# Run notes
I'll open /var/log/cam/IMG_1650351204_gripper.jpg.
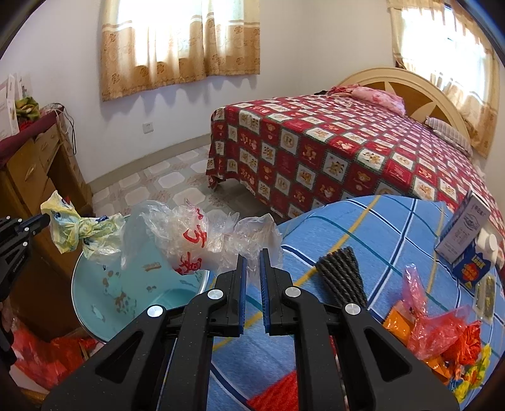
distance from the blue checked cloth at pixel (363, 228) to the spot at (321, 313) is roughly 0.239 metres
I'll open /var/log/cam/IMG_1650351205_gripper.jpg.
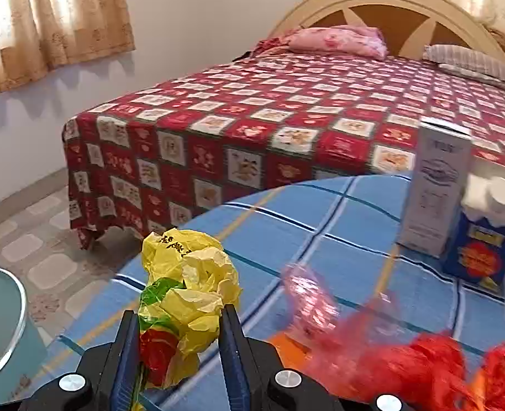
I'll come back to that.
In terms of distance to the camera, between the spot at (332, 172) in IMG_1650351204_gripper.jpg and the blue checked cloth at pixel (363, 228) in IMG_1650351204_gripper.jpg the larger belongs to the spot at (332, 172) in IMG_1650351204_gripper.jpg.
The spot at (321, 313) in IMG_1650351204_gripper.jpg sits 0.061 metres from the camera.
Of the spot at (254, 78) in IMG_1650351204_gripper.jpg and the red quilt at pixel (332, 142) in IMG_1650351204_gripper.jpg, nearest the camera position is the red quilt at pixel (332, 142) in IMG_1650351204_gripper.jpg.
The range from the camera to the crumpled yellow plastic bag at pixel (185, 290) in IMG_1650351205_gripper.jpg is 0.110 metres.
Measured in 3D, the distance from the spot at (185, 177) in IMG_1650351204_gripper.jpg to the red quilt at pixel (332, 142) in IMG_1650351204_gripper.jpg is 1.165 metres.
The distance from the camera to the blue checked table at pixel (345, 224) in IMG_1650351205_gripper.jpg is 0.364 metres.
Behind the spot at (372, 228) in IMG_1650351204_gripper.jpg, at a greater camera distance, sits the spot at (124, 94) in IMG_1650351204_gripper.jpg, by 0.782 metres.
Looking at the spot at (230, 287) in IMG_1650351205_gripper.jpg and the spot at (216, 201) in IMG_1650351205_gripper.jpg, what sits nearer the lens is the spot at (230, 287) in IMG_1650351205_gripper.jpg.
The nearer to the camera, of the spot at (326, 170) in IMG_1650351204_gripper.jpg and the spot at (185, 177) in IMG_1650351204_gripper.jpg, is the spot at (326, 170) in IMG_1650351204_gripper.jpg.
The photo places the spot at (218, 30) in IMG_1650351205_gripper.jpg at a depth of 2.685 metres.
